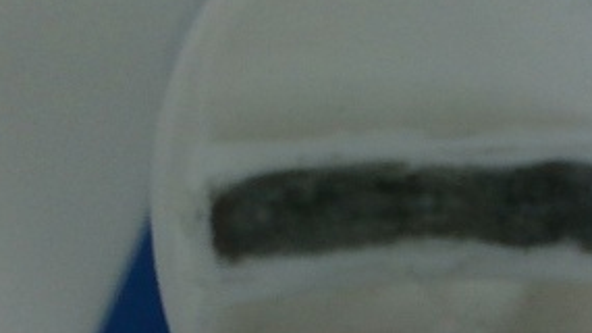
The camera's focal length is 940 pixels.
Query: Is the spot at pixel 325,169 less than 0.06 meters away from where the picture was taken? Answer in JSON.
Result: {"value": false}
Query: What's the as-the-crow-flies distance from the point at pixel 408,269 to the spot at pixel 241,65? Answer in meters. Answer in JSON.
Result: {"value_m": 0.027}
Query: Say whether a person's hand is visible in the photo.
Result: No, there is no hand in view.
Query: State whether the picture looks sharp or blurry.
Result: Blurry
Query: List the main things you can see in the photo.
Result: White rounded object with a dark band, grey surface, blue patch
